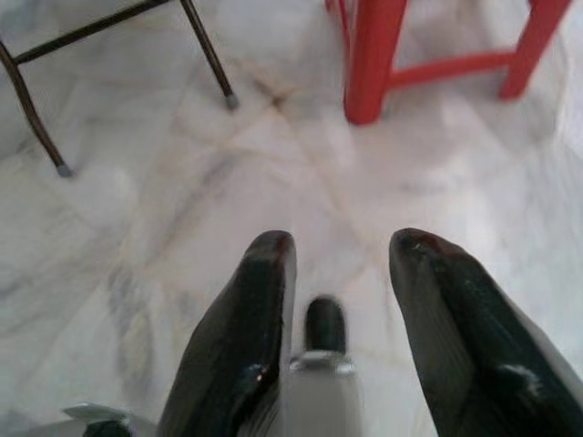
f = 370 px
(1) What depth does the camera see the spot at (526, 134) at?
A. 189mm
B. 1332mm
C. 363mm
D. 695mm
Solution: D.
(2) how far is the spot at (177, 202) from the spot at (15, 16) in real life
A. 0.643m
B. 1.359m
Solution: A.
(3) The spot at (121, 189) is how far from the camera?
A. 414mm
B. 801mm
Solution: B.
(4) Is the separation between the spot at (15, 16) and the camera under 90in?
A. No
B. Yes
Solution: B.
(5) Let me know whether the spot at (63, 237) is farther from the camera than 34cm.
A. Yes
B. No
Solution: A.
